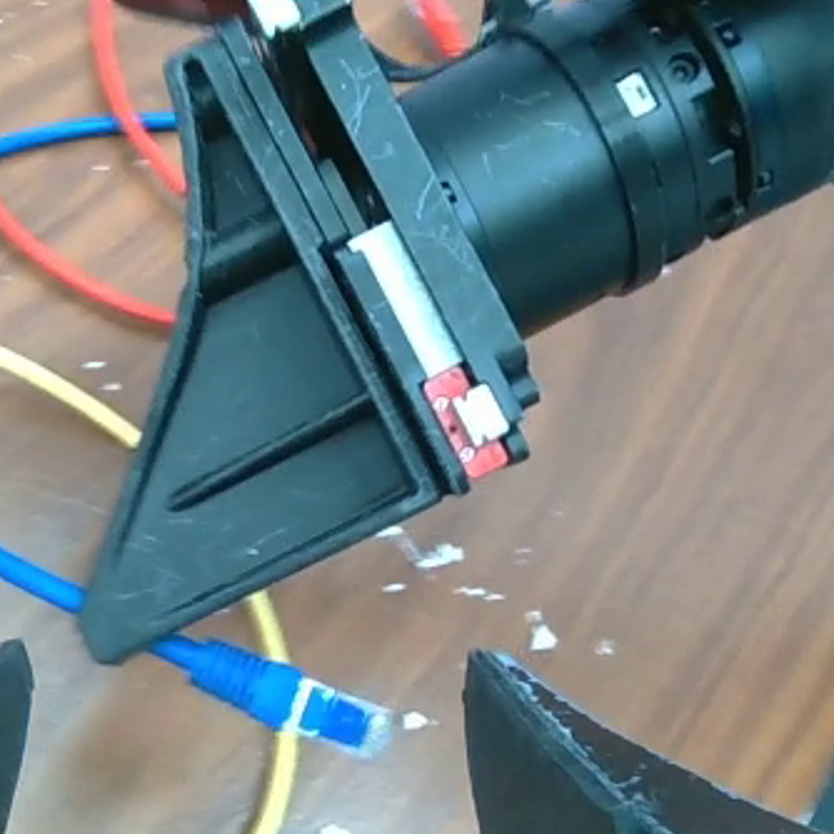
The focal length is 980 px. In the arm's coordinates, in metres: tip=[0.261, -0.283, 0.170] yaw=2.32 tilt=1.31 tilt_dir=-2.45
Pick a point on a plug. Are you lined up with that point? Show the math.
Plug: pixel (323, 710)
Spot straight below the gripper: (156, 825)
Offset right in the picture ≈ 0.025 m
Offset up in the picture ≈ 0.009 m
Picture right, in the arm's axes = (cos(yaw), sin(yaw)) = (cos(2.32), sin(2.32)) = (-0.681, 0.732)
Picture up, in the arm's axes = (-sin(yaw), cos(yaw)) = (-0.732, -0.681)
Move = offset right * picture right + offset up * picture up = 0.025 * (-0.681, 0.732) + 0.009 * (-0.732, -0.681) = (-0.024, 0.012) m
New position = tip + move = (0.261, -0.283) + (-0.024, 0.012) = (0.237, -0.271) m
Distance to move = sqrt((-0.024)^2 + 0.012^2) = 0.027 m
Lined up (within 0.02 m)? 0.027 >= 0.02, so no
